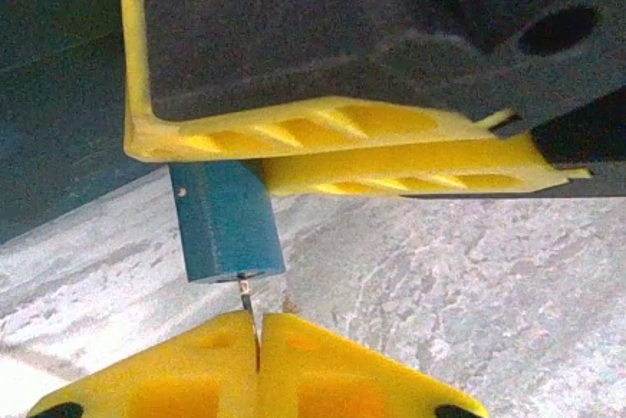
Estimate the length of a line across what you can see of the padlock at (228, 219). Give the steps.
Real span ≈ 1.6 cm
Opposite edges: (179, 227), (273, 212)
Span in the image = √((273 − 179)² + (227 − 212)²) = 95 px
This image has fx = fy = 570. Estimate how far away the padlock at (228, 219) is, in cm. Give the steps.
Distance = focal length × real span ÷ span in the image = 570 × 1.6 ÷ 95 = 9.6 cm
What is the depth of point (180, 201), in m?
0.099
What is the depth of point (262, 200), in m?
0.097
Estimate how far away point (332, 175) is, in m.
0.088
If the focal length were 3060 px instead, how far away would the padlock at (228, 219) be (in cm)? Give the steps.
Distance = focal length × real span ÷ span in the image = 3060 × 1.6 ÷ 95 = 51.5 cm
